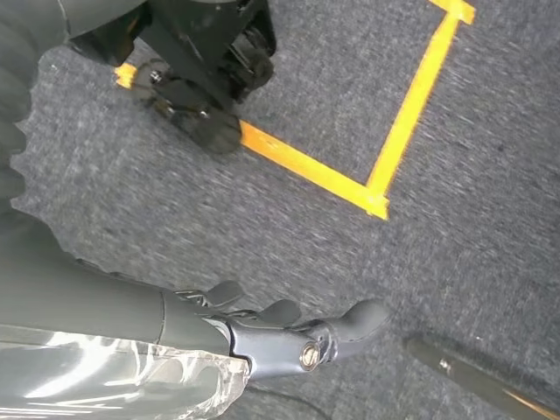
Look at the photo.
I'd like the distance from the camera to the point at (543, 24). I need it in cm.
It's 89.2 cm away.
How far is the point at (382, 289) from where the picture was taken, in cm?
79.5 cm.
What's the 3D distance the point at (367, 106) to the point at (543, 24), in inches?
The distance is about 19.5 in.
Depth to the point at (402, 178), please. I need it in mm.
About 821 mm.
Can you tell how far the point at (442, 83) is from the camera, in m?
Its depth is about 0.850 m.
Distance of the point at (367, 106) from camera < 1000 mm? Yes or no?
yes
